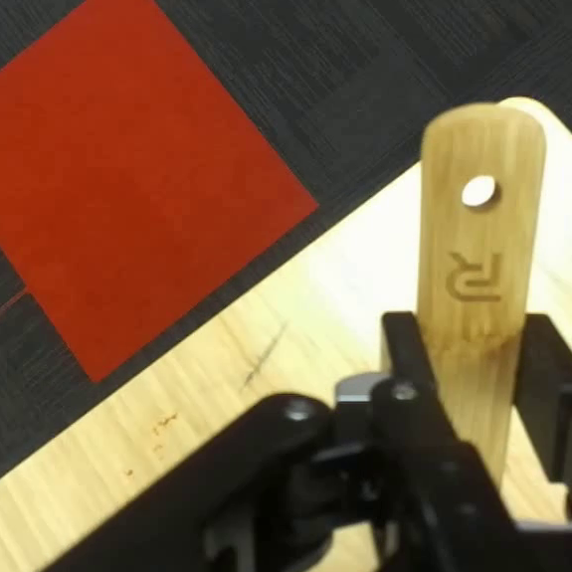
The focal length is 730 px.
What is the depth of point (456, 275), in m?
0.159
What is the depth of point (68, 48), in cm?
141.0
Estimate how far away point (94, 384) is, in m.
1.299
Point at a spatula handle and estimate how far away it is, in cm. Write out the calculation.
Position in the image: (477, 236)
Edge pixels: (416, 285), (527, 298)
Apparent size = √((527 − 416)² + (298 − 285)²) = 112 px
Actual size ≈ 2.4 cm
Depth = focal length × actual size / apparent size = 730 × 2.4 / 112 = 15.6 cm
